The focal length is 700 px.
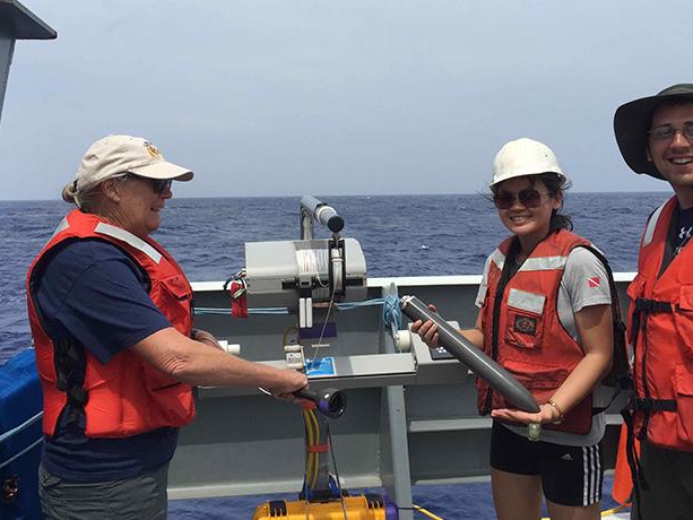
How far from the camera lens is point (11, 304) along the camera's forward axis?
45.1 feet

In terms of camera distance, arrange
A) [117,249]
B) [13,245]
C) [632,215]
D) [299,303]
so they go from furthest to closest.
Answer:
[632,215] → [13,245] → [299,303] → [117,249]

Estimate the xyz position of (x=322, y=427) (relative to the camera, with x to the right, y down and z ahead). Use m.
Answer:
(-0.11, 0.76, 3.17)

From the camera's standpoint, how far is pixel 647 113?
2.21 meters

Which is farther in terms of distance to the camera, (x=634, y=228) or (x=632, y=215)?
(x=632, y=215)

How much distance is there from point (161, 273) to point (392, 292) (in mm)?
2196

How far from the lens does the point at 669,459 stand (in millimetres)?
2165

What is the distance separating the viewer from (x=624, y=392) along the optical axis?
96.0 inches

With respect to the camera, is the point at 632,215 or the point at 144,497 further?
the point at 632,215

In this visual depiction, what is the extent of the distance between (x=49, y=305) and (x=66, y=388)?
10.1 inches

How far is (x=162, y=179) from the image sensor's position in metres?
2.11

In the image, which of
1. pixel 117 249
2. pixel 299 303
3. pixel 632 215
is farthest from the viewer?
pixel 632 215

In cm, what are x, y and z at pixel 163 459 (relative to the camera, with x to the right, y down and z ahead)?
(-56, 61, 217)

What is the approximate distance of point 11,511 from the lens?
110 inches

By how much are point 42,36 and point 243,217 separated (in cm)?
3719

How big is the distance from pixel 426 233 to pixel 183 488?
23.5 metres

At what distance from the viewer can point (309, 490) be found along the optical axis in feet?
10.7

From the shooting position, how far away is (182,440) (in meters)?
4.50

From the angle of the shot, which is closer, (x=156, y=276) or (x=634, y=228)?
(x=156, y=276)

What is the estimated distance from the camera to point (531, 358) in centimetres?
243

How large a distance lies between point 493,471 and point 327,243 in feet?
3.58

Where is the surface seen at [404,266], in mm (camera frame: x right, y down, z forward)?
(1366, 148, 16594)

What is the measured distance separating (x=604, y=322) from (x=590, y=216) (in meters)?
34.9
